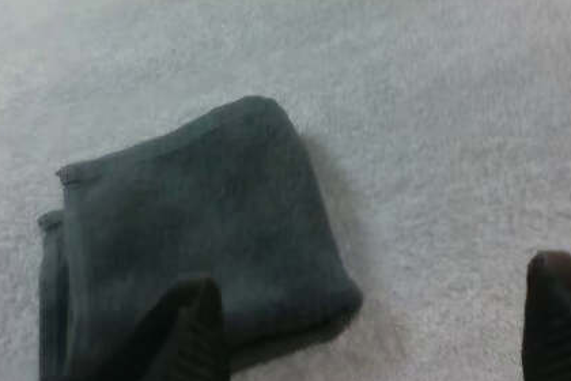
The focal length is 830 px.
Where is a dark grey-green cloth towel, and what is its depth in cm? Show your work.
Location: (216, 196)
Opposite edges: (41, 308), (323, 204)
Apparent size = √((323 − 41)² + (308 − 204)²) = 301 px
True size ≈ 14.5 cm
Distance = focal length × true size ÷ apparent size = 830 × 14.5 ÷ 301 = 40.0 cm
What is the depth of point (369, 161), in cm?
47.5
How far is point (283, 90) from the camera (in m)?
0.533
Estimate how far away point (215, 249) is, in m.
0.404
